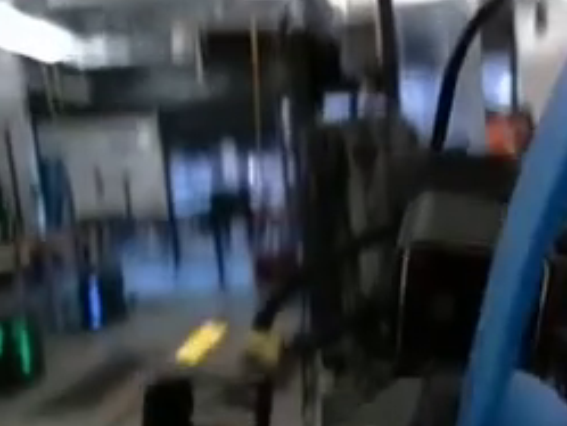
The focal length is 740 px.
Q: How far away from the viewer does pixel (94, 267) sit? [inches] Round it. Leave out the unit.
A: 207
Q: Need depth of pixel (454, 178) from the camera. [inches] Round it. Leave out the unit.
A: 11
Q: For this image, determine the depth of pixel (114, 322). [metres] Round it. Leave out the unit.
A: 5.39
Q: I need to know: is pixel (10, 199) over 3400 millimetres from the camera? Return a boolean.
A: true
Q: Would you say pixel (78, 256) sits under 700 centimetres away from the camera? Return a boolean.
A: true
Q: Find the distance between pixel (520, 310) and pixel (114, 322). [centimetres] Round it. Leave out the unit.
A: 547
